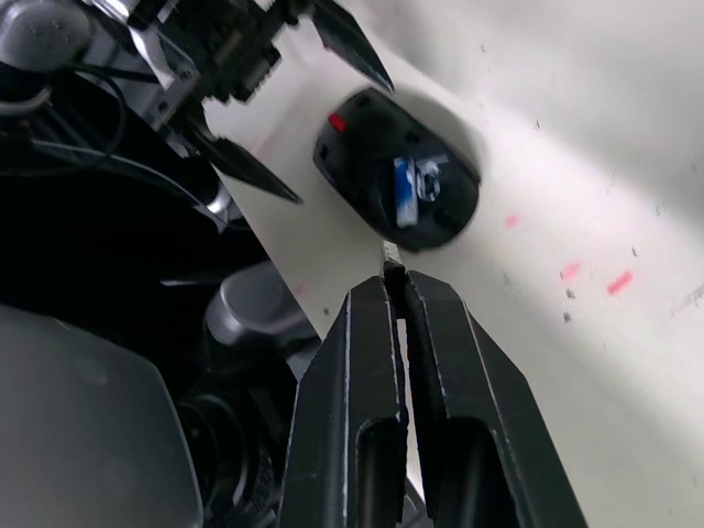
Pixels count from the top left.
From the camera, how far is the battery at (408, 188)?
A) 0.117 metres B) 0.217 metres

B)

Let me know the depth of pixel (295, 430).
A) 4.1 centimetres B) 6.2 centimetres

B)

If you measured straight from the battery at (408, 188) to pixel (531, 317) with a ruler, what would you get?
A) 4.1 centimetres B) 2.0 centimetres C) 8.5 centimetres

C)

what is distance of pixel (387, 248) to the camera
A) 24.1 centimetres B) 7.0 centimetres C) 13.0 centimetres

C)

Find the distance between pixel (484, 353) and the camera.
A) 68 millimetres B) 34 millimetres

A)

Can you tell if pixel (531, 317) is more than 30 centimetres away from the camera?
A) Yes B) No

B)

